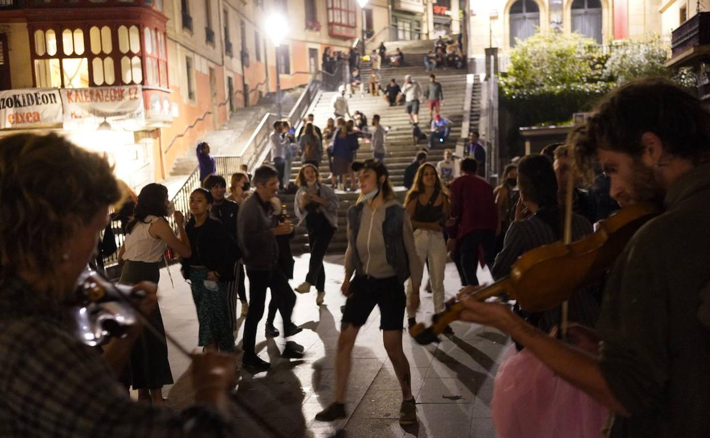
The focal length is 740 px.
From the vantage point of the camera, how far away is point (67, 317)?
1.63 metres

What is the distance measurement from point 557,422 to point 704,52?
2272 cm

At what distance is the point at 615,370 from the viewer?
67.1 inches

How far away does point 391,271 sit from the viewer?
574 centimetres

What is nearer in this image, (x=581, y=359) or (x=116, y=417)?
(x=116, y=417)

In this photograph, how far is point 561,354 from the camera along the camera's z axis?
6.04ft

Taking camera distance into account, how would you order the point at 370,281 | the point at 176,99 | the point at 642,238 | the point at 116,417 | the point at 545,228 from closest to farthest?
the point at 116,417 < the point at 642,238 < the point at 545,228 < the point at 370,281 < the point at 176,99

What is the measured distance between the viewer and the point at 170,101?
25.5 metres

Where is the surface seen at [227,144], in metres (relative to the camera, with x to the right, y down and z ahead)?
(-4.90, -2.88, 28.48)

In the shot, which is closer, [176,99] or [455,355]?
[455,355]

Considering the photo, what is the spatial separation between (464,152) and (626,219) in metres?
18.3

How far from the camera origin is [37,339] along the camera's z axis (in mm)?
1458

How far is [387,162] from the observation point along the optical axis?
69.5ft

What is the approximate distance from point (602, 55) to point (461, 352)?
89.3 feet

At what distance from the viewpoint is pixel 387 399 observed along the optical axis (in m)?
5.79

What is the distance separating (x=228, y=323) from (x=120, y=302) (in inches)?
183

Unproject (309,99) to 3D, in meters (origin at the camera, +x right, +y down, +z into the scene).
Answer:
(-1.81, -4.80, 29.59)

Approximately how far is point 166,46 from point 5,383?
85.8ft

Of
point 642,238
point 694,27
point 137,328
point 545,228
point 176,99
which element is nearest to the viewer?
point 642,238

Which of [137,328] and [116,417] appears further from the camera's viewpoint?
[137,328]

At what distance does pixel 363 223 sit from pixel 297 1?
3966 cm

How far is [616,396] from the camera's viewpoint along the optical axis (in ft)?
5.59

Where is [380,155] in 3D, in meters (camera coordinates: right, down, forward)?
(0.66, -1.64, 19.14)
